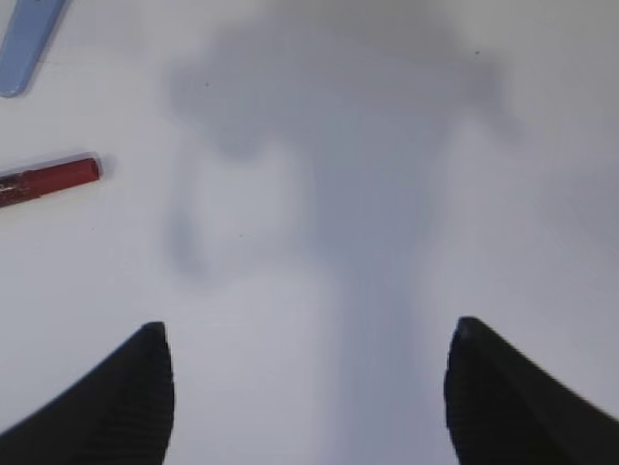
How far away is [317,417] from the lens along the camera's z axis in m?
0.30

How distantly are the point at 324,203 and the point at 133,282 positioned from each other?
10.6 cm

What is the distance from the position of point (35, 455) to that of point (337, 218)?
0.22 metres

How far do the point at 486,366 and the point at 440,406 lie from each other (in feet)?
0.73

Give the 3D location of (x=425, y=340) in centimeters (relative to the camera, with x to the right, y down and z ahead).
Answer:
(6.3, 5.8, 29.9)

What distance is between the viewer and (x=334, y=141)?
280mm

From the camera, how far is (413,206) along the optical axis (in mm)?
288

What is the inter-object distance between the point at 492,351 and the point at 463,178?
199mm

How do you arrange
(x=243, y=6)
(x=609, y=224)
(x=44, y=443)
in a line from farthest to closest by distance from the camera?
(x=609, y=224)
(x=243, y=6)
(x=44, y=443)

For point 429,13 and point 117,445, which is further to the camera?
point 429,13

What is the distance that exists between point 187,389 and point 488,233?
0.592ft

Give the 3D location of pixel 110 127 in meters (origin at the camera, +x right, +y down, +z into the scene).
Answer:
(-0.099, -0.052, 0.272)

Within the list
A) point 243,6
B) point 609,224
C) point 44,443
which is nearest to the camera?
point 44,443

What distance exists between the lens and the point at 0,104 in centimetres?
26.7

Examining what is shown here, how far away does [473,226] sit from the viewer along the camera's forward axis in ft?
0.95

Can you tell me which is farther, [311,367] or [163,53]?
[311,367]

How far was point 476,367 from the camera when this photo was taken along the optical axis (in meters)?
0.10

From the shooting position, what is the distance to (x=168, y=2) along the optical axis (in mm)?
266

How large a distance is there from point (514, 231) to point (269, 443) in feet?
0.57

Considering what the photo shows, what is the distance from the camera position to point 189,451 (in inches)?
11.78

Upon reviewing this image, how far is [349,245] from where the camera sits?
0.946 ft

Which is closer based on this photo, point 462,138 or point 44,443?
point 44,443

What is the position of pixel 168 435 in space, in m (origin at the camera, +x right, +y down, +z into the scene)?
(-0.029, 0.042, 0.116)
